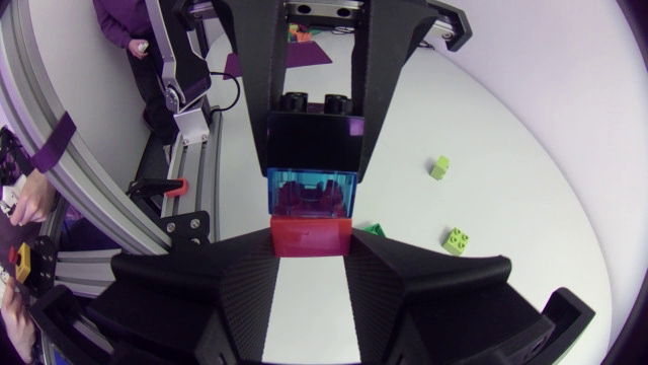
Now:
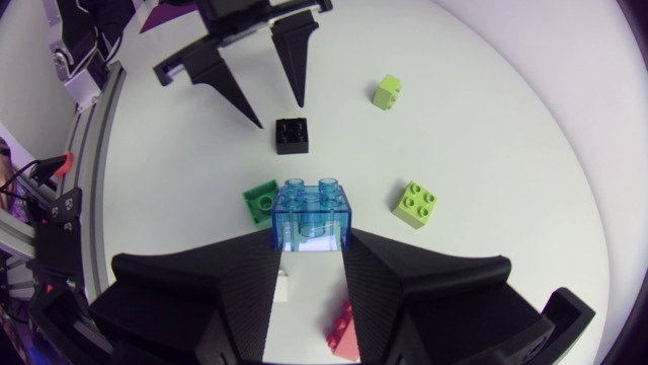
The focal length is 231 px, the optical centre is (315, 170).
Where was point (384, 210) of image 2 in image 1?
[436, 244]
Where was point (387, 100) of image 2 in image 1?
[440, 173]
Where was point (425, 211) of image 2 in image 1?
[463, 245]
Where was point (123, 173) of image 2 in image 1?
[241, 206]
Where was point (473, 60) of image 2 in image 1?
[499, 133]
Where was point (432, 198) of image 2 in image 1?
[467, 237]
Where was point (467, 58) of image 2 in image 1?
[494, 132]
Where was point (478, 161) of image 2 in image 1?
[497, 215]
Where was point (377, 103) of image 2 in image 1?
[433, 175]
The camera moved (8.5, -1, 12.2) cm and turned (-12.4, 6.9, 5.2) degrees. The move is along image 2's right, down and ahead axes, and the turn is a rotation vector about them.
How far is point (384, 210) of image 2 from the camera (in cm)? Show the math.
Match in image 1: (436, 244)
Lens distortion: too large to triangulate
Estimated depth: about 20.7 cm
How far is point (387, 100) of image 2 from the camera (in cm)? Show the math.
Match in image 1: (440, 173)
Lens distortion: too large to triangulate
Estimated depth: about 25.2 cm
